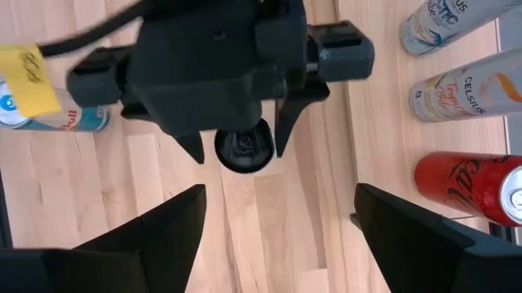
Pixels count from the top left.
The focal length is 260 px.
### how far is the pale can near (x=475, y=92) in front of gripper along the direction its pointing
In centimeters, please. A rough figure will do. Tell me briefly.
Approx. 14 cm.

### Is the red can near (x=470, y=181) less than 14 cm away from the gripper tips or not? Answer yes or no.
no

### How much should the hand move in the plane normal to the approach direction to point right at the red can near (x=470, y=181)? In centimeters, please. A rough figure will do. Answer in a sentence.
To line the gripper up with the red can near (x=470, y=181) in its own frame, it should move 19 cm right and 6 cm down.

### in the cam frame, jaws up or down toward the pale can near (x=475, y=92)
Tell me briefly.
Up, in the camera frame.

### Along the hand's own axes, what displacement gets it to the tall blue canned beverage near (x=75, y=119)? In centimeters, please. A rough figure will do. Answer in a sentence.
Shift 23 cm left, 2 cm down and 21 cm forward.

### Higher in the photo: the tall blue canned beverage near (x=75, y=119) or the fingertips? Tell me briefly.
The tall blue canned beverage near (x=75, y=119) is higher in the photo.

